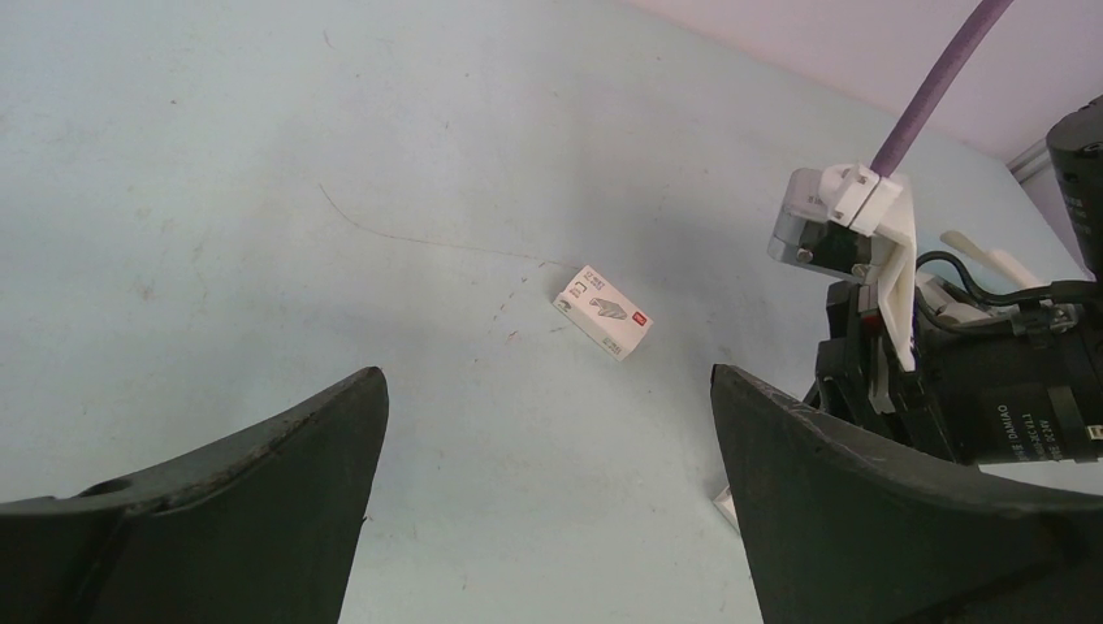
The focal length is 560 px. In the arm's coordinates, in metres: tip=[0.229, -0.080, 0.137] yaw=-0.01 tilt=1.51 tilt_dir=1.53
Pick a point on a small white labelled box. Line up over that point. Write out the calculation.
Small white labelled box: pixel (600, 312)
Where the gripper would land: (440, 515)
Gap right in the image ≈ 0.078 m
Gap up in the image ≈ 0.119 m
Image right, in the arm's axes = (cos(yaw), sin(yaw)) = (cos(-0.01), sin(-0.01)) = (1.000, -0.010)
Image up, in the arm's axes = (-sin(yaw), cos(yaw)) = (0.010, 1.000)
Move = gap right · image right + gap up · image up = 0.078 · (1.000, -0.010) + 0.119 · (0.010, 1.000) = (0.079, 0.118) m
Goal = tip + move = (0.229, -0.080) + (0.079, 0.118) = (0.308, 0.038) m
Length of the move = √(0.079² + 0.118²) = 0.142 m
Lined up already (within 0.02 m)? 0.142 ≥ 0.02, so no
